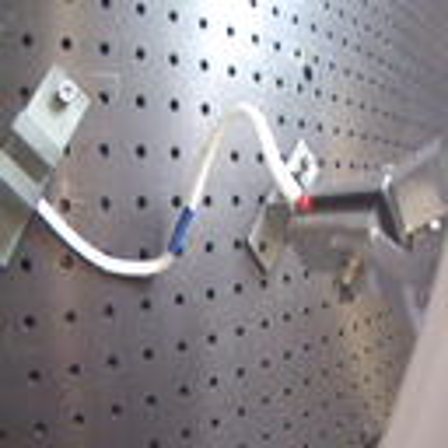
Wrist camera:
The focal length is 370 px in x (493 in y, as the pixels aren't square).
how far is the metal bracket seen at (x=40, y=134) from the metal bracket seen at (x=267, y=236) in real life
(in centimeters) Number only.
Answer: 17.9
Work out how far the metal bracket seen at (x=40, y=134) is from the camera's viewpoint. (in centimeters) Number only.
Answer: 16.8
